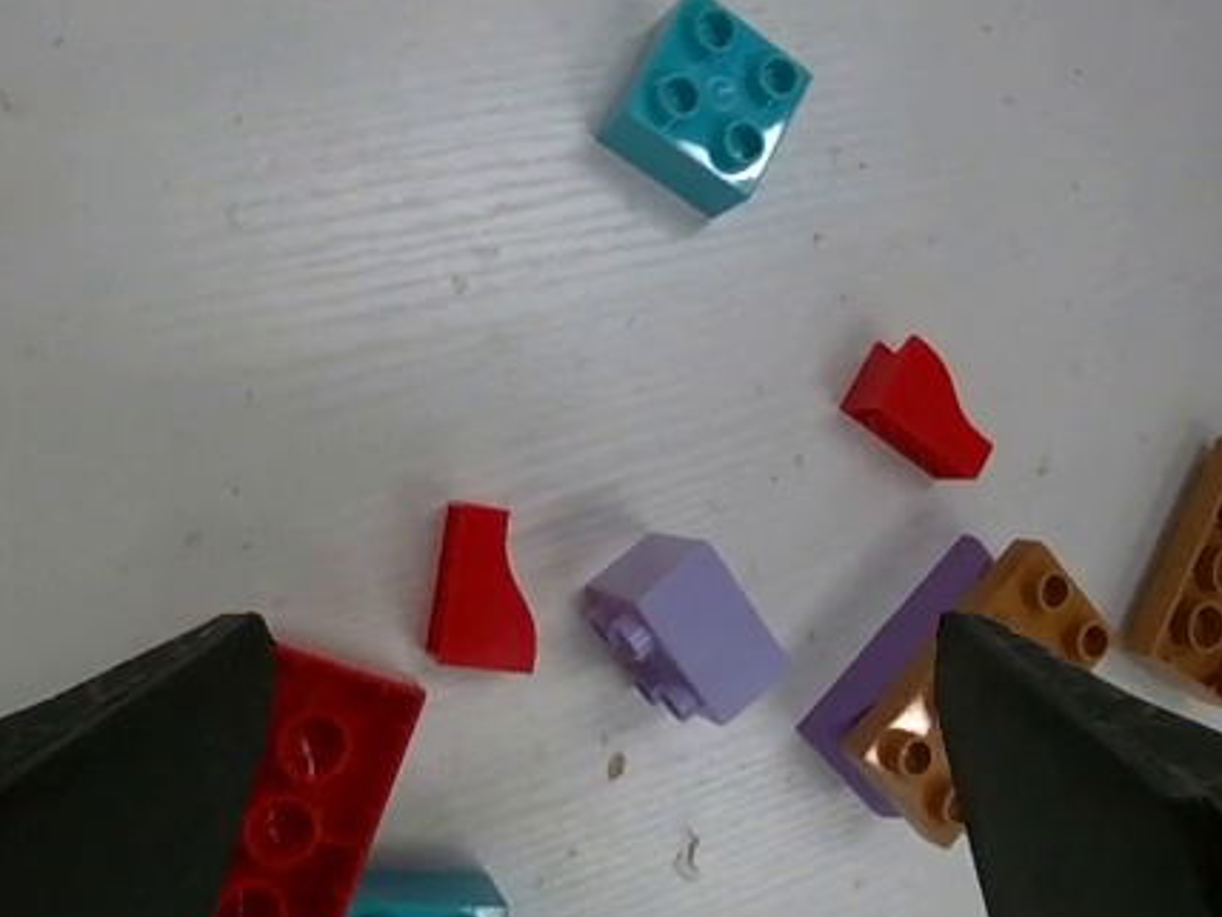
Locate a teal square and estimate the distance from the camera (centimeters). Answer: (706, 95), 22 centimeters
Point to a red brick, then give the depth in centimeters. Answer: (326, 818), 20 centimeters
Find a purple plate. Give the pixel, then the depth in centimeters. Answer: (892, 664), 25 centimeters
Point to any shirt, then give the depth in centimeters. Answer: No shirt in view, so I can't say.
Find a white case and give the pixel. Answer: I don't see a white case.
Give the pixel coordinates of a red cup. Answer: I don't see the red cup anywhere in the frame.
